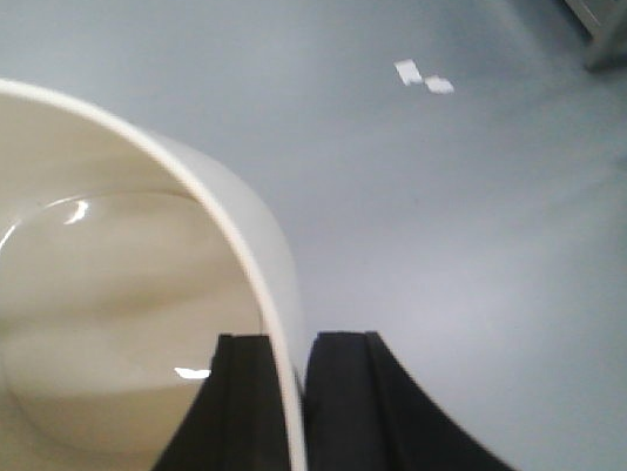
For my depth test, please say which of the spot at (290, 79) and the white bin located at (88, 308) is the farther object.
the spot at (290, 79)

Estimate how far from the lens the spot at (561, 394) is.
~104.9 centimeters

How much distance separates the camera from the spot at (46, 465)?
~17.2 centimeters

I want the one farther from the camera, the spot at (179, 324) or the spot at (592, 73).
the spot at (592, 73)

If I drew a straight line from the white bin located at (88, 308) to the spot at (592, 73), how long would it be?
~151.2 centimeters

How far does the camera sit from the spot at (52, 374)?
~17.9 centimeters

